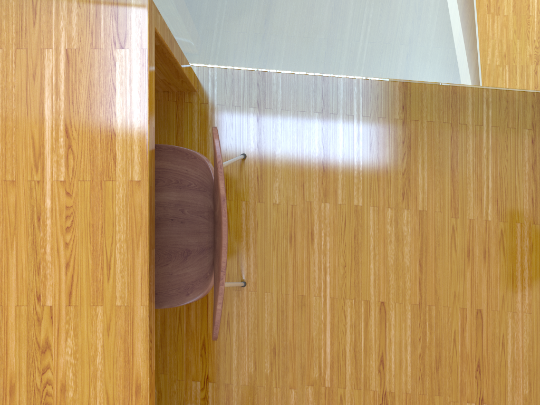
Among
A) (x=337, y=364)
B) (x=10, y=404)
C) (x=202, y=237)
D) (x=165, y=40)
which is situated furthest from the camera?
(x=337, y=364)

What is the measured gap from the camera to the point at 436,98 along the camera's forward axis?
1.50 meters

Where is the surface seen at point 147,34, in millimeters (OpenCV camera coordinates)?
(-235, -324, 900)

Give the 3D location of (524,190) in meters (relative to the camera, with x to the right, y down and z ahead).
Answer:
(0.82, -0.04, 1.50)

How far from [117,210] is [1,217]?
0.73ft

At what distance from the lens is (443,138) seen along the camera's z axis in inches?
59.2

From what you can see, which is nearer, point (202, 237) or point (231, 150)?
point (202, 237)

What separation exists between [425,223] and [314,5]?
2.69 ft

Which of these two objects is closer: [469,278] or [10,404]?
[10,404]

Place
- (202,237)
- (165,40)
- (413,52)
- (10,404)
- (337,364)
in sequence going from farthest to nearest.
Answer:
(337,364) → (413,52) → (202,237) → (165,40) → (10,404)

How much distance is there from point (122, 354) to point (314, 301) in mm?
740

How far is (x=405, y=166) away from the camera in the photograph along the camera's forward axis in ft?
4.93

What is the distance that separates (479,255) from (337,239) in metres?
0.46

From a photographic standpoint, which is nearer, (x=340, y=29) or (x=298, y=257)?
(x=340, y=29)

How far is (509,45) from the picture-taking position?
1120mm

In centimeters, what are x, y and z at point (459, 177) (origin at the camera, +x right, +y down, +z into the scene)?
(61, -8, 150)

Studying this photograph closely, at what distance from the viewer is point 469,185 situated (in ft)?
4.94

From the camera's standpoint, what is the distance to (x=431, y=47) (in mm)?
1172

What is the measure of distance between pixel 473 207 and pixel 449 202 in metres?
0.08

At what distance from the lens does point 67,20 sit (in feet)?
2.95

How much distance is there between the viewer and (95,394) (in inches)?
35.4

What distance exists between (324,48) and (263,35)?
17 cm

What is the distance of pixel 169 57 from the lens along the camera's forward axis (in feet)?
3.76
